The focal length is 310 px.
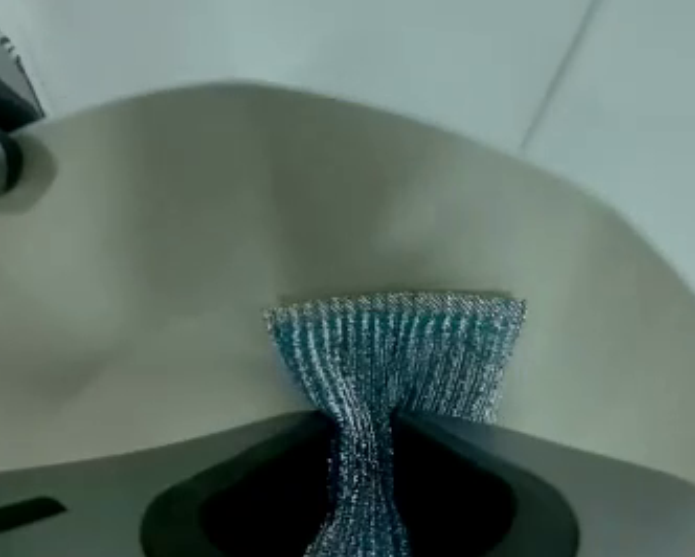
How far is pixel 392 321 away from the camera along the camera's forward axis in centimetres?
10.8

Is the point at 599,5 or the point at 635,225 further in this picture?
the point at 635,225

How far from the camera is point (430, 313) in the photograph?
0.106m

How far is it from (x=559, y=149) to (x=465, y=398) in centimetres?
8.8

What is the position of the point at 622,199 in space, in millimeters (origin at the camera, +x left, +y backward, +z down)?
(-85, -76, -24)

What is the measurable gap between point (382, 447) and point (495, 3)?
0.478 feet

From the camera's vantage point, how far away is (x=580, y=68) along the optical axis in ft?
0.209

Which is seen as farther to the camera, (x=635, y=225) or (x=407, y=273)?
(x=407, y=273)

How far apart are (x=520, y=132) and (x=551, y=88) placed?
0.017m

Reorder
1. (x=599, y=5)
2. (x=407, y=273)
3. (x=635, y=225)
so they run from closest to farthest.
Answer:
(x=599, y=5)
(x=635, y=225)
(x=407, y=273)

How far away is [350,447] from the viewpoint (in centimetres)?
10.3

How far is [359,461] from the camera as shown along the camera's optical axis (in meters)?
0.103

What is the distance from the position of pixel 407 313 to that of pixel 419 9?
103 mm

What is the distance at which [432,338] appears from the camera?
0.105 metres

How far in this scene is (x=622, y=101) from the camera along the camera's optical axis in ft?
0.200

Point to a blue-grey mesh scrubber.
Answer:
[400, 352]

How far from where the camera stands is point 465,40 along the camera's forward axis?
0.080m

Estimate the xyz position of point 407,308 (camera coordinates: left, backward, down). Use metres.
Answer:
(-0.020, -0.107, 0.011)
